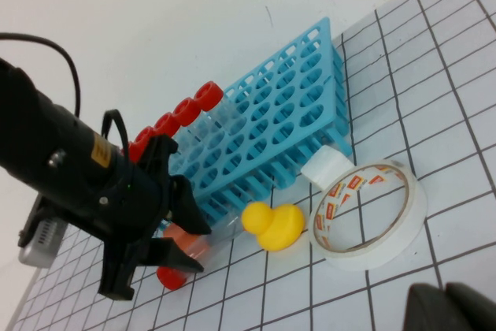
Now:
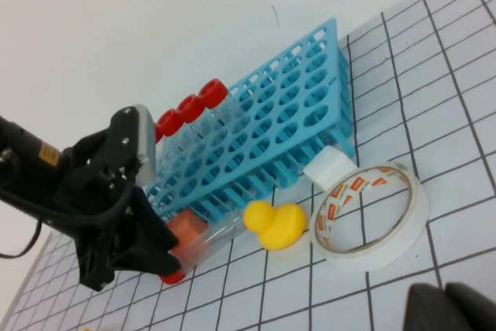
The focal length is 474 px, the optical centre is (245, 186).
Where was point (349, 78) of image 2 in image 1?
[345, 76]
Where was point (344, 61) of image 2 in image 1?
[339, 59]
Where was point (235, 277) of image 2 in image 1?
[236, 279]
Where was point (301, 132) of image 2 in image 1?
[298, 132]
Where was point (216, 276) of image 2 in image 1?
[217, 278]
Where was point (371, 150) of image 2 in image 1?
[367, 149]
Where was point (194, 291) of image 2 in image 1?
[195, 295]
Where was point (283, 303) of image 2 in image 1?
[284, 303]
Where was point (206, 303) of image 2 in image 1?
[208, 306]
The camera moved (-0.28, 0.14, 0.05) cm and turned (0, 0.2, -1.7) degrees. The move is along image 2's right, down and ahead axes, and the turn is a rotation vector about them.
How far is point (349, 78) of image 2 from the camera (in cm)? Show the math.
In image 1: (345, 76)
Lens distortion: small
With the camera's turn undone = (345, 76) rotated by (0, -0.2, 1.7) degrees = (346, 79)
Parallax in x = 346 - 349 = -3 px, too small to triangulate
Depth by eye ≈ 48.0 cm
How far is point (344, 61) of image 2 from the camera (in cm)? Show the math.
In image 1: (339, 59)
Lens distortion: small
With the camera's turn undone = (339, 59) rotated by (0, -0.2, 1.7) degrees = (341, 62)
Parallax in x = 341 - 344 = -3 px, too small to triangulate
Depth by eye ≈ 49.2 cm
